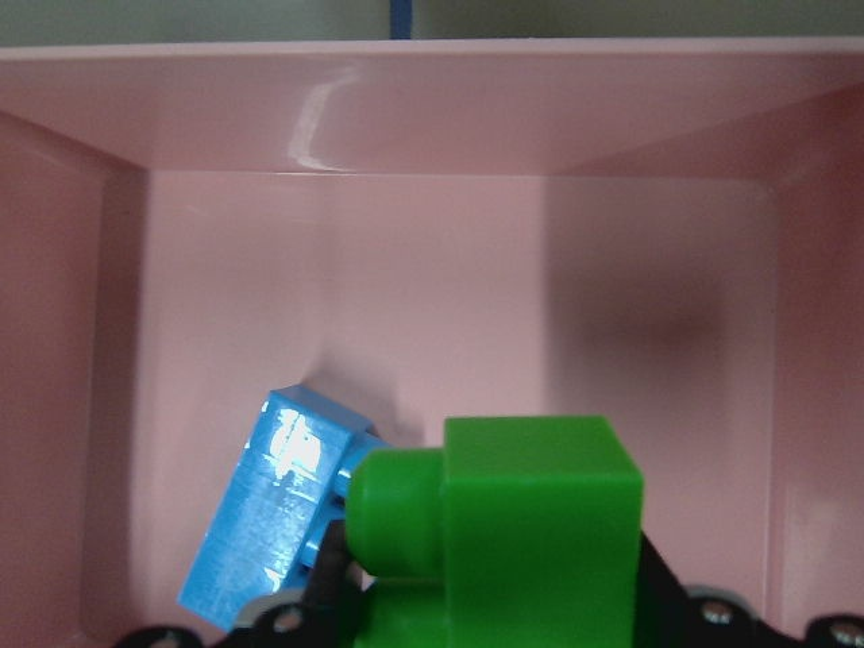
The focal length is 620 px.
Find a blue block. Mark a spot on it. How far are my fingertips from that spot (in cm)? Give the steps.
Where the fingertips would meet: pixel (482, 554), depth ≈ 16.0 cm
Blue block: pixel (307, 444), depth ≈ 24.2 cm
Forward = object depth - fingertip depth = 24.2 - 16.0 = 8.2 cm
Right of the fingertips ≈ -6.2 cm
Down from the fingertips ≈ -1.1 cm
Straight-line distance = √(forward² + right² + down²) = √(8.2² + (-6.2)² + (-1.1)²) = 10.3 cm
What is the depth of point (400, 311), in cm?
27.5
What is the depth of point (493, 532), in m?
0.122
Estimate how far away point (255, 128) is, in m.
0.238
